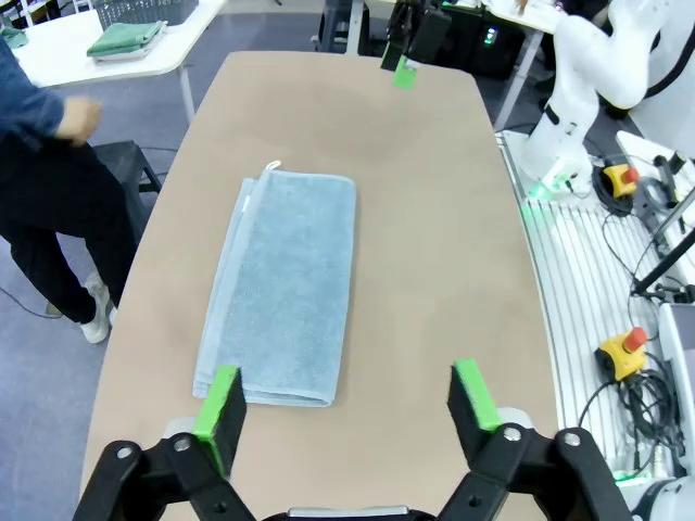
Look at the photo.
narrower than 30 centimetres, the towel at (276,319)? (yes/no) Yes.
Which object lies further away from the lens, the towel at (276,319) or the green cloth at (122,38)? The green cloth.
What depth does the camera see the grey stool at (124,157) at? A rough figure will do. 126 centimetres.
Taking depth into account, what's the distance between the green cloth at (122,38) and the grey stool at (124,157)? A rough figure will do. 56 centimetres.
